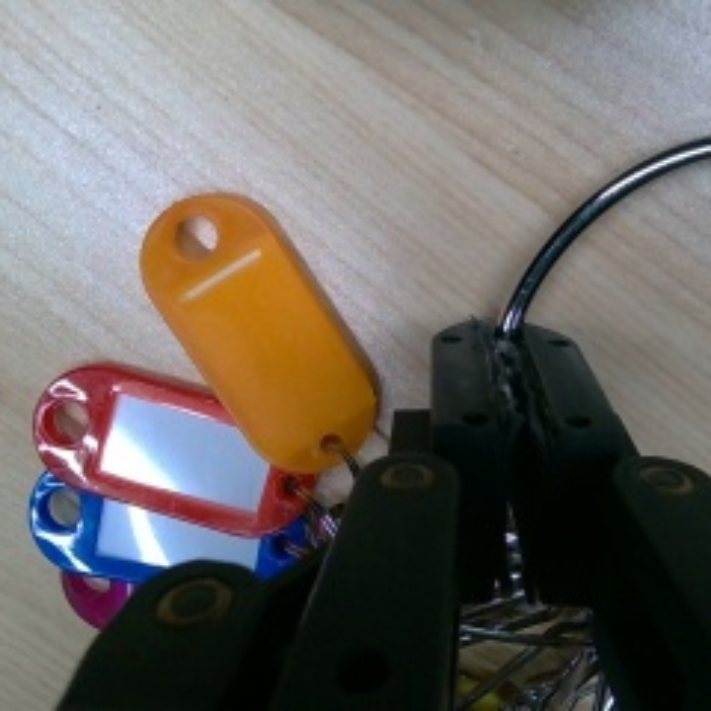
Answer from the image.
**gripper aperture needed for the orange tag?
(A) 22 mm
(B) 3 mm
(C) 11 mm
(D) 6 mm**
A

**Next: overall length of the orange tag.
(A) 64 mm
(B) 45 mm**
B

